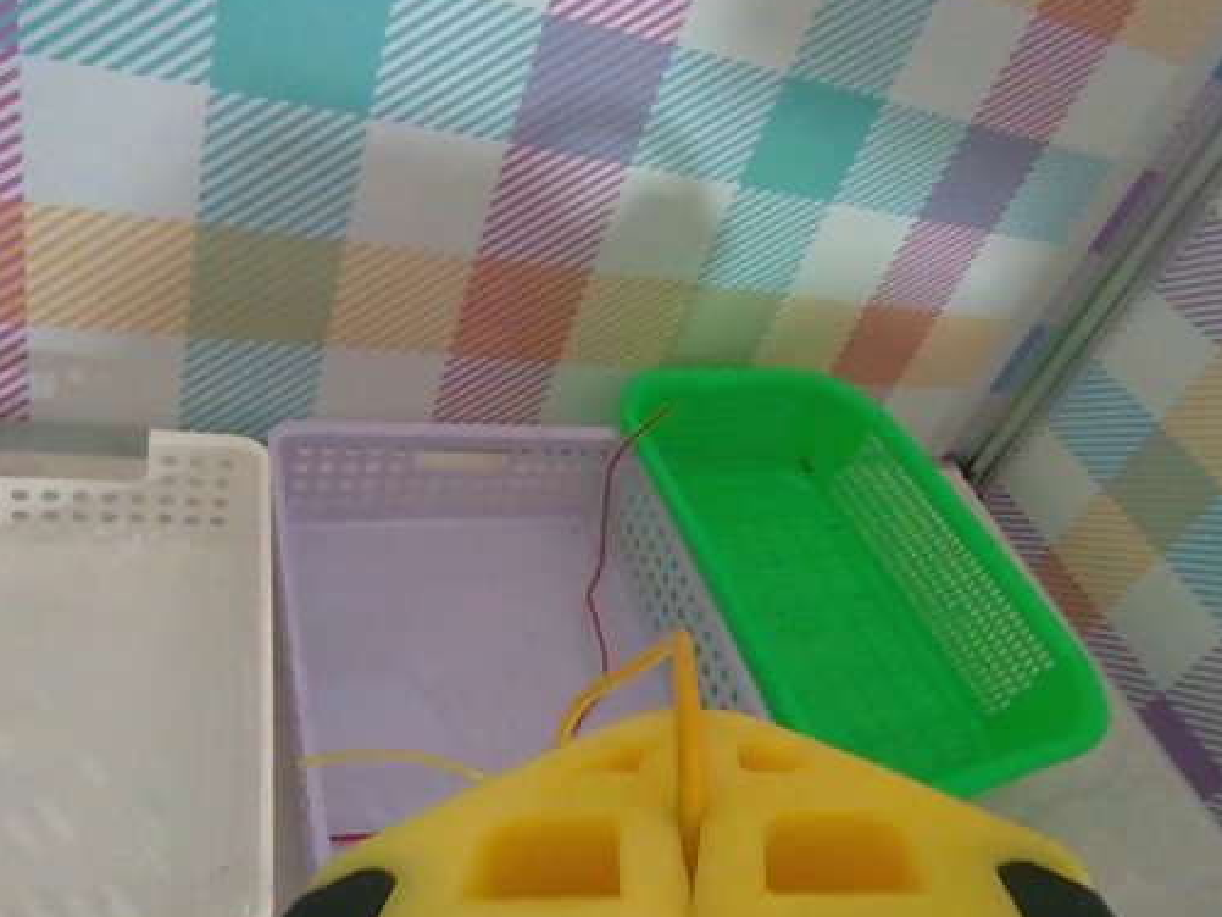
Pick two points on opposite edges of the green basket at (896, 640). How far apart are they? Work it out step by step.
True size ≈ 37.1 cm
Edges: (685, 372), (1005, 781)
Apparent size = sqrt((1005 - 685)^2 + (781 - 372)^2) = 519 px
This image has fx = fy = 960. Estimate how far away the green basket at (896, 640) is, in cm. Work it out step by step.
Depth = focal length * true size / apparent size = 960 * 37.1 / 519 = 68.6 cm
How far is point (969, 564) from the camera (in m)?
0.750
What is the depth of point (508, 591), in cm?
65.8
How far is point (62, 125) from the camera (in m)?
0.514
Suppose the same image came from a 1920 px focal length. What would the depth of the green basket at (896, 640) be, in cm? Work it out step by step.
Depth = focal length * true size / apparent size = 1920 * 37.1 / 519 = 137.2 cm
